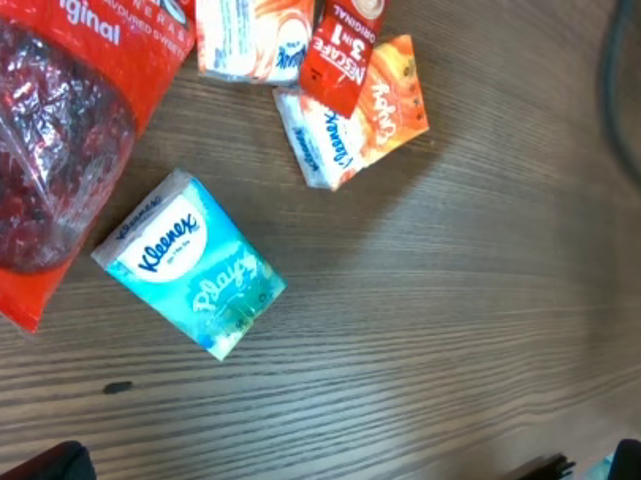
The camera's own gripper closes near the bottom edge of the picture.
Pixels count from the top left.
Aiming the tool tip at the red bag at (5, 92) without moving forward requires 93 mm to the left and 59 mm up.
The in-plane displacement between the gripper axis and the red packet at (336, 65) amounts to 7 mm to the left and 60 mm up.
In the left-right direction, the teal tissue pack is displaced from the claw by 70 mm to the left.
